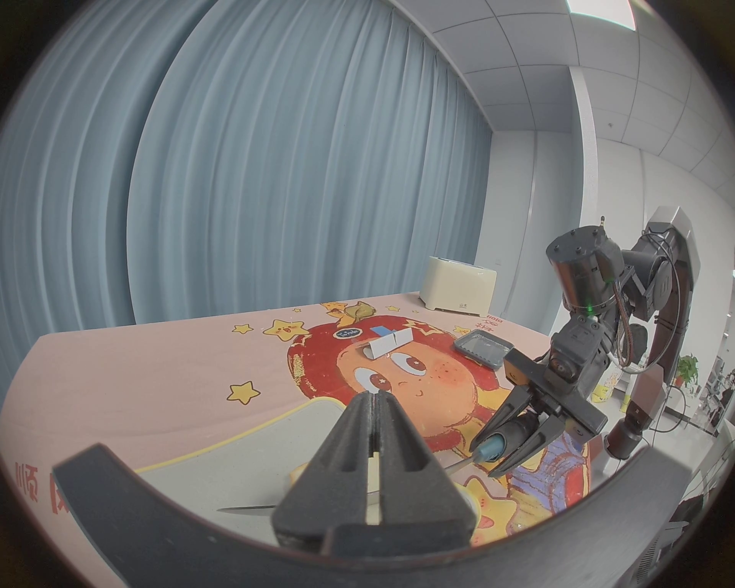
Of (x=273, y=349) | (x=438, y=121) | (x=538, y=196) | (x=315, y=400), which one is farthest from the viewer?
(x=538, y=196)

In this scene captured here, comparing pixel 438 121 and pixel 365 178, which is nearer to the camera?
pixel 365 178

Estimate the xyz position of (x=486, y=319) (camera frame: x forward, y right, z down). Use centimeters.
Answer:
(60.6, 40.5, 9.0)

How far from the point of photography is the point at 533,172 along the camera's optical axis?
6.031 ft

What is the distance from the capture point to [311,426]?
177 mm

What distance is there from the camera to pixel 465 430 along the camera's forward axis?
189 millimetres

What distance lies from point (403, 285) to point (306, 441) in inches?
59.03

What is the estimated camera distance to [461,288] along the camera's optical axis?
59.6cm

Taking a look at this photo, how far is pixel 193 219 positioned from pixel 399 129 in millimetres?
1256

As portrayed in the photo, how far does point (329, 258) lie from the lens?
1063 mm

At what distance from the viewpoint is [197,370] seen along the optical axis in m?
0.202

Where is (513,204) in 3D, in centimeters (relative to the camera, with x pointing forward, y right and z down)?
(209.6, 193.1, -115.9)

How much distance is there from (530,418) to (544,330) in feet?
9.109

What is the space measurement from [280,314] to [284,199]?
61.4 centimetres

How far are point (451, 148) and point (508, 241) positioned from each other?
145.5cm

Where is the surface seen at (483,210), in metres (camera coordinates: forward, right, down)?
(2.354, 1.603, -1.137)

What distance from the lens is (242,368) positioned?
0.760ft

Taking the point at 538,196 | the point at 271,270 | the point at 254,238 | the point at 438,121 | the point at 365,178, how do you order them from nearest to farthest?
the point at 254,238 → the point at 271,270 → the point at 365,178 → the point at 438,121 → the point at 538,196

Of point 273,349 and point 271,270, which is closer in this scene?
point 273,349

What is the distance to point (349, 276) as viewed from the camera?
47.58 inches

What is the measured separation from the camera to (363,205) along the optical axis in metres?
1.092

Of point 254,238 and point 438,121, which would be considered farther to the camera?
point 438,121

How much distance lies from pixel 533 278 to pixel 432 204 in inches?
68.81
